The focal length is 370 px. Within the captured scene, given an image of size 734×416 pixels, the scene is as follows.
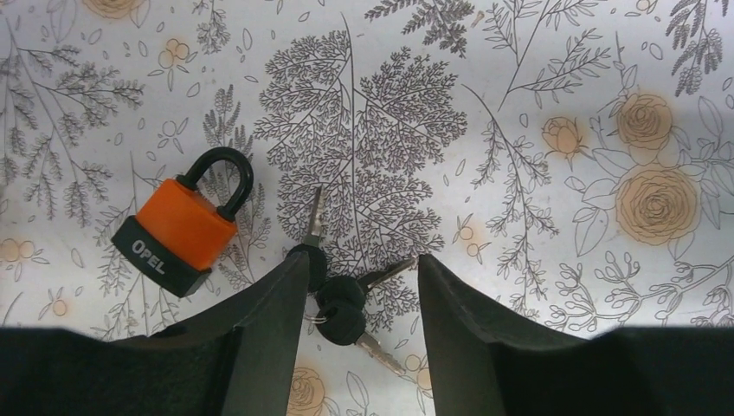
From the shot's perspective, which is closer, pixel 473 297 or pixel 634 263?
pixel 473 297

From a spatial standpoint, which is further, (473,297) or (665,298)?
(665,298)

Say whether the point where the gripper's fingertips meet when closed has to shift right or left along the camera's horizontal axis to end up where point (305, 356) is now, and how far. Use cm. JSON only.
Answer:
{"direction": "left", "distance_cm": 3.1}

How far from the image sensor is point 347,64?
190 millimetres

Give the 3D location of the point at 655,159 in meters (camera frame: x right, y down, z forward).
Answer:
(0.141, -0.026, 0.181)

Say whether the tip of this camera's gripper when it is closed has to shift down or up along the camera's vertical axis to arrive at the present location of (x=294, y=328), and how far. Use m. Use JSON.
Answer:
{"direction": "down", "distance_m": 0.019}

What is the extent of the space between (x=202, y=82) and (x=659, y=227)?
0.24 meters

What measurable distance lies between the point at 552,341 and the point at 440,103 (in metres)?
0.14

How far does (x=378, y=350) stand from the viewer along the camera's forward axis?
191 millimetres

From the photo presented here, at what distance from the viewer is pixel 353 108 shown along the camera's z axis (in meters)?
0.19

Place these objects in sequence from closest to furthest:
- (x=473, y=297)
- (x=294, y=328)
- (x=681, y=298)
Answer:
(x=473, y=297), (x=294, y=328), (x=681, y=298)

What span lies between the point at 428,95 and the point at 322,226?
0.280 ft

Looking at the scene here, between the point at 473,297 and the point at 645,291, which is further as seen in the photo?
the point at 645,291

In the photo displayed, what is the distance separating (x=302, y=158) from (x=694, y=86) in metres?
0.20

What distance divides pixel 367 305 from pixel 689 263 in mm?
160

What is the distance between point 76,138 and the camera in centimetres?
20.1

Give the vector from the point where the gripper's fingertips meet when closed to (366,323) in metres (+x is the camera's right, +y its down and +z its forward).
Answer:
(0.001, 0.039, 0.043)

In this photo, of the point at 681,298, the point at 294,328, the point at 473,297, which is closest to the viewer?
the point at 473,297

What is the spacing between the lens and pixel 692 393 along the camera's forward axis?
0.03 meters

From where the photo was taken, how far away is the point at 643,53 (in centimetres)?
18.0

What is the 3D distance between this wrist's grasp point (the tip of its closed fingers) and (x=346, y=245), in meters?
0.04

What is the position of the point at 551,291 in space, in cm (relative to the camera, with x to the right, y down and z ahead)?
(9.2, 4.0, 18.5)

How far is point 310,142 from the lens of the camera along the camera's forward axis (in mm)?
192

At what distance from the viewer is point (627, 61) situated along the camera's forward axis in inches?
7.12

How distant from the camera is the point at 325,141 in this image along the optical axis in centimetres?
19.2

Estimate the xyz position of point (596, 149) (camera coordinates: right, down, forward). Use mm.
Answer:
(113, -31, 183)

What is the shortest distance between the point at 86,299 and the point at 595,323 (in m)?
0.27
